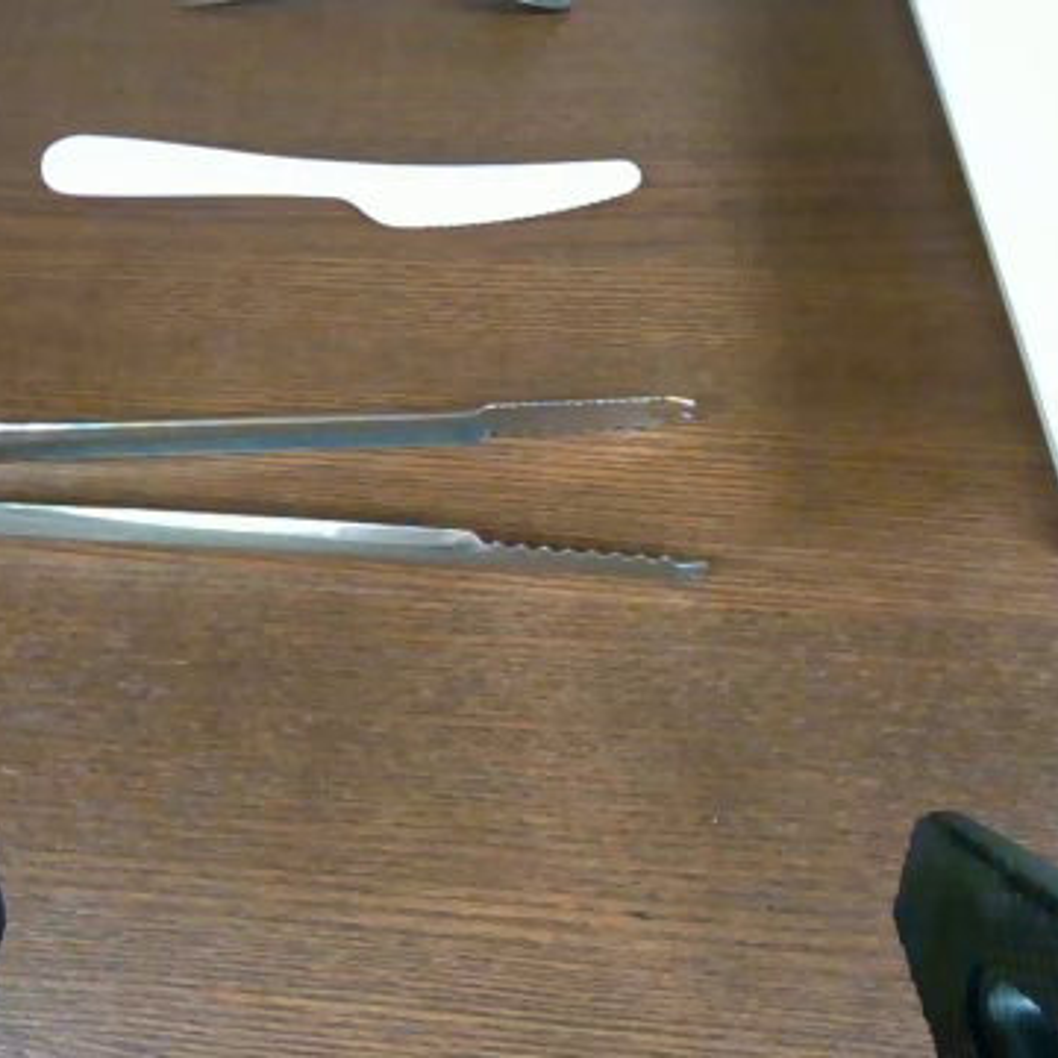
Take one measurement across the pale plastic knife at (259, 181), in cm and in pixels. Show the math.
Physical span ≈ 17.1 cm
Endpoints: (42, 172), (611, 198)
Span in pixels = √((611 - 42)² + (198 - 172)²) = 570 px
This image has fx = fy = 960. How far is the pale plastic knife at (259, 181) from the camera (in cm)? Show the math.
Distance from the camera = focal length × physical span / span in pixels = 960 × 17.1 / 570 = 28.8 cm
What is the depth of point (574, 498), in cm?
21.9
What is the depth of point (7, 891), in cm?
19.3
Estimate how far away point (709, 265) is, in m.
0.246
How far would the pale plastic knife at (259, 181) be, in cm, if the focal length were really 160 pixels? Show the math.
Distance from the camera = focal length × physical span / span in pixels = 160 × 17.1 / 570 = 4.8 cm
